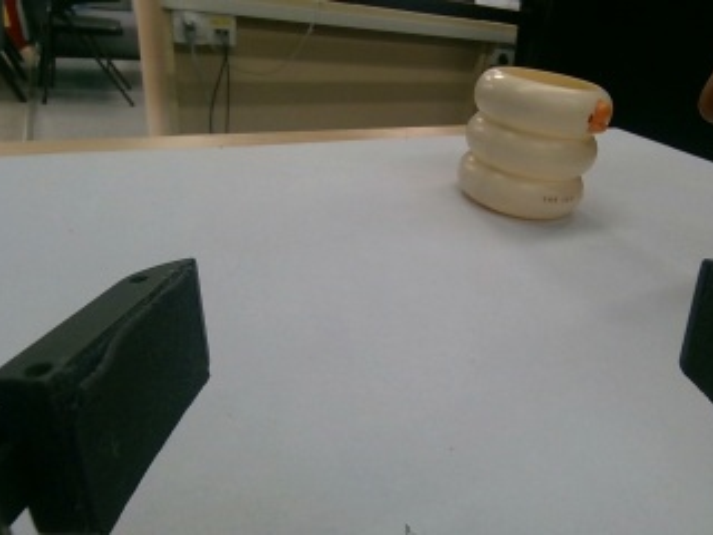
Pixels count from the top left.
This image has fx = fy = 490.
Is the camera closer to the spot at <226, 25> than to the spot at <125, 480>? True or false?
false
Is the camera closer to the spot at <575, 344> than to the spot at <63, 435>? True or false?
false
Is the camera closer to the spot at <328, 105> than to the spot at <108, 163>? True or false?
false
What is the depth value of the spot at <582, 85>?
14.6 in
